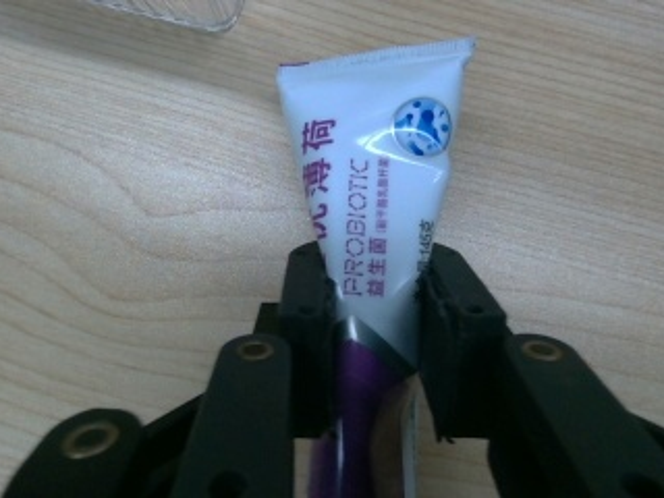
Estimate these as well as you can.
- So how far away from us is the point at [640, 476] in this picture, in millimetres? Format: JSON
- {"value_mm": 47}
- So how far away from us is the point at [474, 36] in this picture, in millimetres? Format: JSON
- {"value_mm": 126}
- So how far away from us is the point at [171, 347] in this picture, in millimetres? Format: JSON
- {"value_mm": 121}
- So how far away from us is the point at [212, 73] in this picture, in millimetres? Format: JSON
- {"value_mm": 128}
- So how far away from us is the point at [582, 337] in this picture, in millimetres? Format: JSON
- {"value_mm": 118}
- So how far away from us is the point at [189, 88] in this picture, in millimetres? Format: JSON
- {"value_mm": 128}
